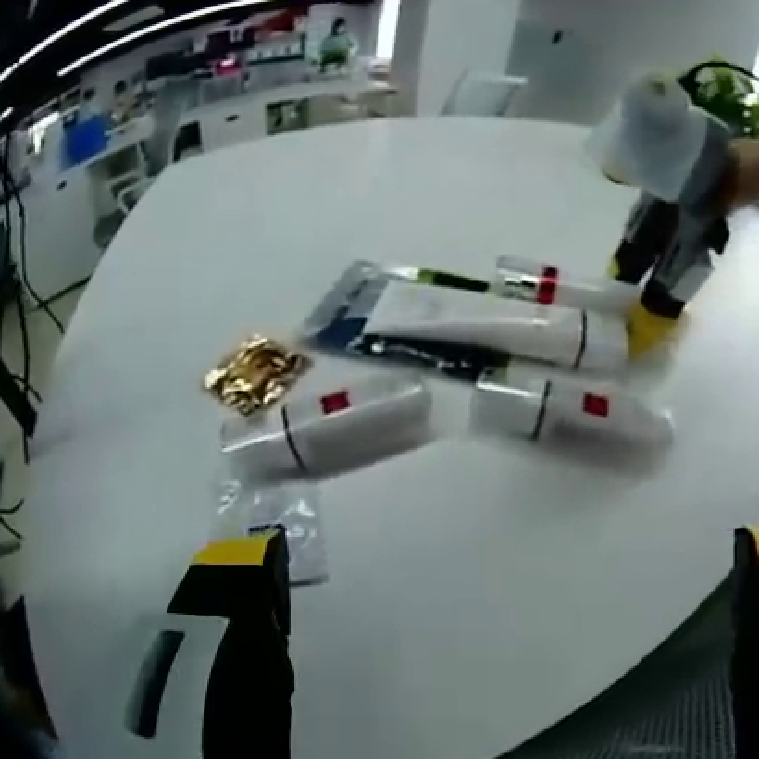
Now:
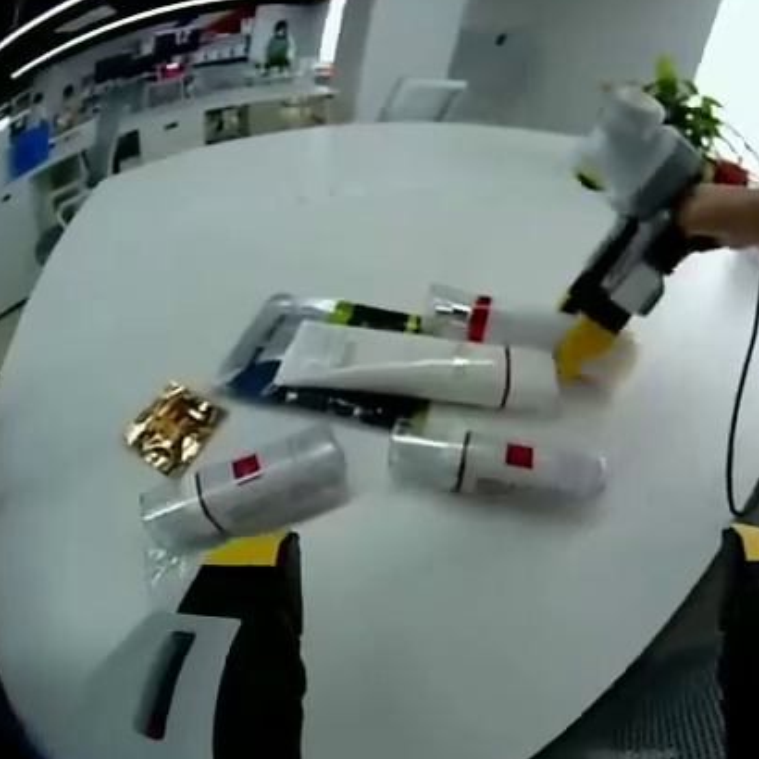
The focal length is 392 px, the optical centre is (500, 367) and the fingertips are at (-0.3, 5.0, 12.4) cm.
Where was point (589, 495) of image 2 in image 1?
[659, 446]
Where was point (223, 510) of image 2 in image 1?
[307, 443]
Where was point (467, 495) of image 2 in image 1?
[544, 441]
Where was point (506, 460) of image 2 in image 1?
[583, 408]
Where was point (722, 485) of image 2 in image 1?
out of view
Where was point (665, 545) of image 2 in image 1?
[727, 499]
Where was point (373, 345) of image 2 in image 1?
[457, 303]
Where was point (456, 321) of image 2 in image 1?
[524, 290]
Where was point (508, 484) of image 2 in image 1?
[584, 431]
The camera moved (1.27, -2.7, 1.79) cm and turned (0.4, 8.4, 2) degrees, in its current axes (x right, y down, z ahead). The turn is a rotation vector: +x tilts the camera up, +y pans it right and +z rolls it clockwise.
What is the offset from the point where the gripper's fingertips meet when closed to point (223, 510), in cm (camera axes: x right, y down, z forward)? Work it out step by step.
Match in image 1: (307, 443)
Lens distortion: too large to triangulate
Estimated depth ≈ 14.8 cm
Right of the camera ≈ -13.7 cm
Down from the camera ≈ 7.0 cm
From the fingertips = (right, down, depth) − fingertips = (-13.7, 7.0, 14.8) − (-0.3, 5.0, 12.4) = (-13.4, 2.0, 2.4) cm
Would closing now pinch that exact spot? no
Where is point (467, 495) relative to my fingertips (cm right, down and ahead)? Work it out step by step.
Match in image 1: (544, 441)
Lens distortion: too large to triangulate
Estimated depth ≈ 21.5 cm
Right of the camera ≈ -1.9 cm
Down from the camera ≈ 7.3 cm
From the fingertips = (right, down, depth) − fingertips = (-1.9, 7.3, 21.5) − (-0.3, 5.0, 12.4) = (-1.6, 2.3, 9.1) cm
Would closing now pinch that exact spot? no
